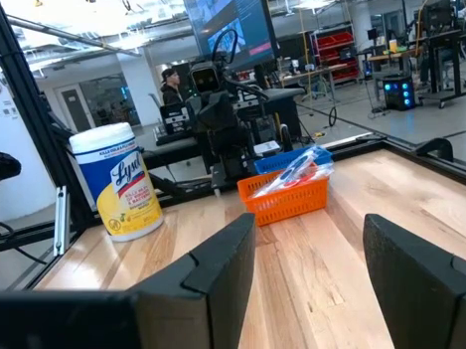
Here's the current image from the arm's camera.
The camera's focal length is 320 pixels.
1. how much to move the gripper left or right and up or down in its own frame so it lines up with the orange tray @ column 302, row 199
right: 2.6cm, down: 17.2cm
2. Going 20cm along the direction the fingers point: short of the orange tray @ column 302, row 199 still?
yes
